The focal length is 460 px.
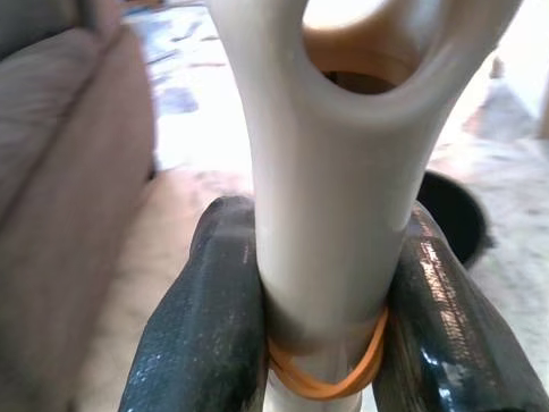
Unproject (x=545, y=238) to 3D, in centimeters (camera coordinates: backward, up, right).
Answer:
(-106.6, -7.6, 62.6)

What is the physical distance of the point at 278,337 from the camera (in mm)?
71

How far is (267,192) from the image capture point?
57 mm

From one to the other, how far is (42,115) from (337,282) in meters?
0.90

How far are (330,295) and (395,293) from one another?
0.039ft

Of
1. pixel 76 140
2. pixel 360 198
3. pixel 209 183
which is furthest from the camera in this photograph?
pixel 209 183

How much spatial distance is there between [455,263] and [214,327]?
3.8 centimetres

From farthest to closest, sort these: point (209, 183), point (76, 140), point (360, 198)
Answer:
point (209, 183) > point (76, 140) > point (360, 198)

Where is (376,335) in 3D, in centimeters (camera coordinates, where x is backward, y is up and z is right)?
(-7.1, -2.0, 1.5)

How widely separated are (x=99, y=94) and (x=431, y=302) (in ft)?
3.33

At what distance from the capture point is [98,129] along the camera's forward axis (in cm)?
94.4

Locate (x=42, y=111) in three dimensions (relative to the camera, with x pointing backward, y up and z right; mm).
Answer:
(-833, 171, -420)

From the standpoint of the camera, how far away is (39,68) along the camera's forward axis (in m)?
0.86

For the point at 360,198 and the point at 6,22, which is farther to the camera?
the point at 6,22

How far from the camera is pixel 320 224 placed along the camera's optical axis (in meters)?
0.06

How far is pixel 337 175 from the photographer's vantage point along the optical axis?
0.05 meters

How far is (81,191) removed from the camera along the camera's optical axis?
87.8 centimetres

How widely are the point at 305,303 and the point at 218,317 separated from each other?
0.48 inches

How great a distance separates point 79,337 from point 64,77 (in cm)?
48.8

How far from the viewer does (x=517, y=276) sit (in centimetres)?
99.7

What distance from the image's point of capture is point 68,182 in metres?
0.86

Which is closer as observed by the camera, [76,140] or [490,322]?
[490,322]

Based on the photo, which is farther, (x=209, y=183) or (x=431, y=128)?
(x=209, y=183)
